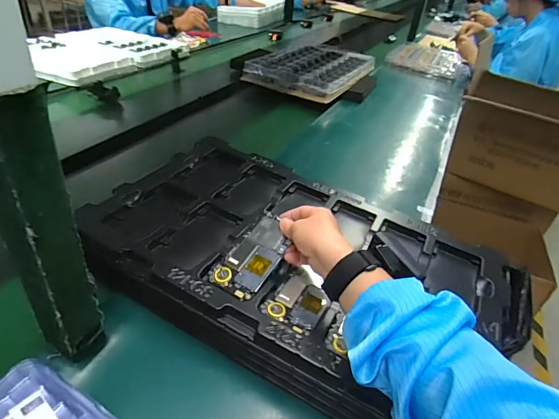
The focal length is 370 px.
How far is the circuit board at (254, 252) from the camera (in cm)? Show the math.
Edge pixels: (278, 218), (215, 283)
Real span ≈ 11.6 cm
Apparent span = sqrt((278 - 215)^2 + (283 - 218)^2) = 91 px
Depth = focal length * real span / apparent span = 370 * 11.6 / 91 = 47.2 cm
